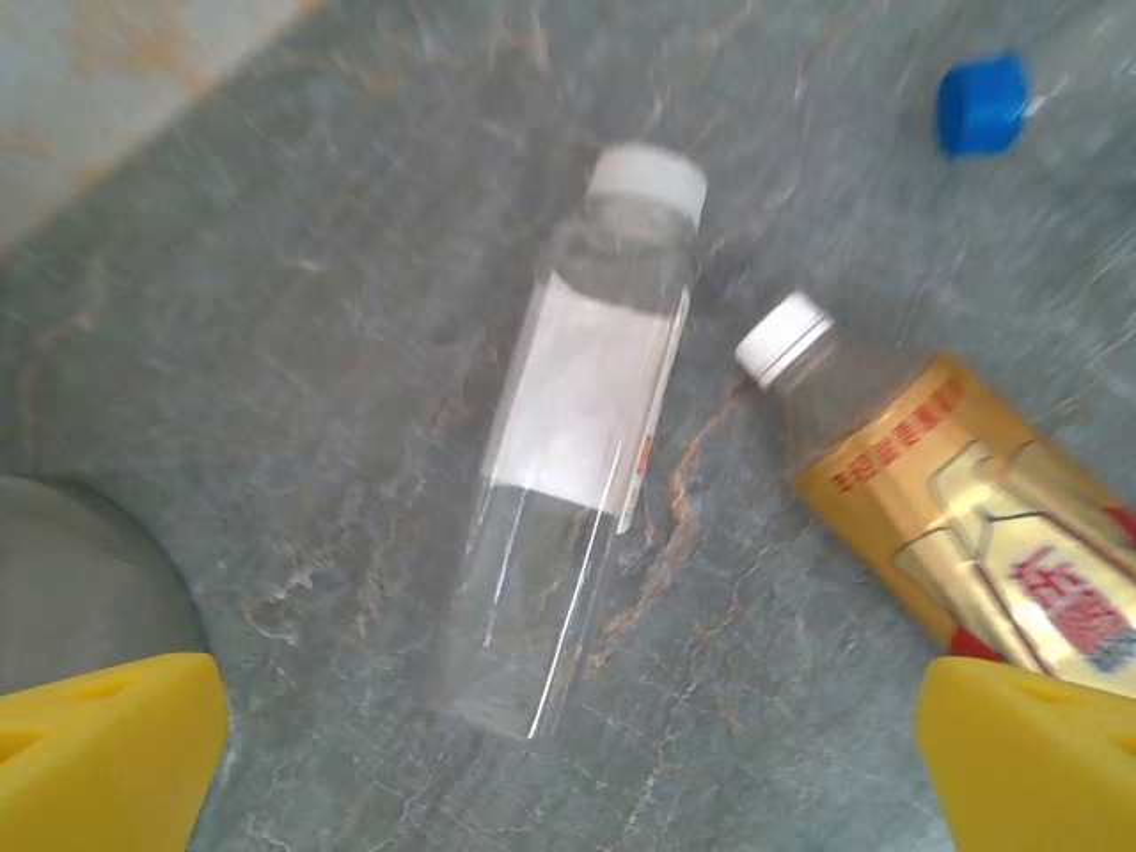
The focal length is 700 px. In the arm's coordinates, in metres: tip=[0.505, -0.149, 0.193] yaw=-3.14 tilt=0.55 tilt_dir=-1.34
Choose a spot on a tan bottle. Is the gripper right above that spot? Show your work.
Tan bottle: at (1003, 549)
Going straight down, the gripper lands at: (639, 552)
Error right in the image ~ 0.105 m
Error up in the image ~ 0.007 m
Image right, in the arm's axes = (cos(yaw), sin(yaw)) = (cos(-3.14), sin(-3.14)) = (-1.000, -0.002)
Image up, in the arm's axes = (-sin(yaw), cos(yaw)) = (0.002, -1.000)
Move = error right * image right + error up * image up = 0.105 * (-1.000, -0.002) + 0.007 * (0.002, -1.000) = (-0.105, -0.007) m
Goal = tip + move = (0.505, -0.149) + (-0.105, -0.007) = (0.400, -0.156) m
Length of the move = sqrt((-0.105)**2 + (-0.007)**2) = 0.105 m
Lined up (within 0.02 m)? 0.105 >= 0.02, so no
